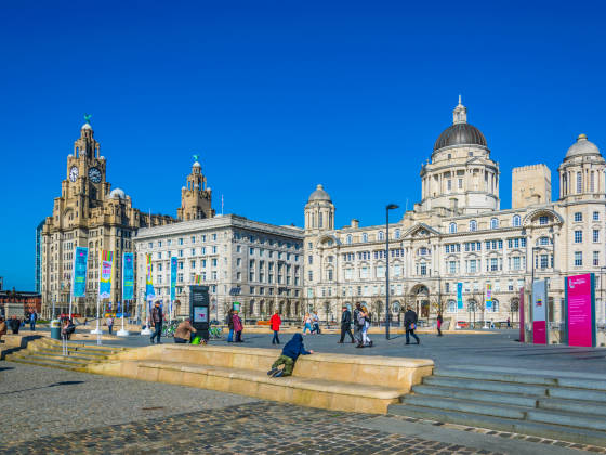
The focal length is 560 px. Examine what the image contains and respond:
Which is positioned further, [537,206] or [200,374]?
[537,206]

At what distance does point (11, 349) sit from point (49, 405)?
16.7 m

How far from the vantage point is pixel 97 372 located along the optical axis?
20337 millimetres

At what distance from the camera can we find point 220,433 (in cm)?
1032

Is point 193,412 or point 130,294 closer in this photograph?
point 193,412

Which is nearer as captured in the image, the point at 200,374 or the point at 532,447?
the point at 532,447

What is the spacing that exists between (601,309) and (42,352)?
7075cm

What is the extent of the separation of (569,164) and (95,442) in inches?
3086

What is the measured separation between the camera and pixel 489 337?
117 ft

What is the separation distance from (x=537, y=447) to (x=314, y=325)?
3555 centimetres

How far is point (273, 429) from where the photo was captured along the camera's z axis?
35.1 feet

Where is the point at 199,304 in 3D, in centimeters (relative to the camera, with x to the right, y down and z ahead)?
(-503, 377, 2728)

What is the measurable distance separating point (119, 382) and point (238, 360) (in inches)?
163

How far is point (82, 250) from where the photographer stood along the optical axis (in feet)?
116

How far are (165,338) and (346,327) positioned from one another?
43.6 ft

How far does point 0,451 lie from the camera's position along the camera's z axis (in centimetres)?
908

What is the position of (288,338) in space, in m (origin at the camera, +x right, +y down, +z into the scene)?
(-0.91, 6.87, 34.80)

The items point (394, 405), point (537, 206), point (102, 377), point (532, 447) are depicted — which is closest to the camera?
point (532, 447)

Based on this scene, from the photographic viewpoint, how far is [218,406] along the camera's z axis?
13169mm

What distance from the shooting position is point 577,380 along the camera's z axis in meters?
11.3

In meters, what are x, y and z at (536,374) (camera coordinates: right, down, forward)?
(5.01, 3.15, 12.15)

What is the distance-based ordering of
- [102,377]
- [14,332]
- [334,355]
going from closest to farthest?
[334,355] < [102,377] < [14,332]

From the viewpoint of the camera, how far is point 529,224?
260 ft
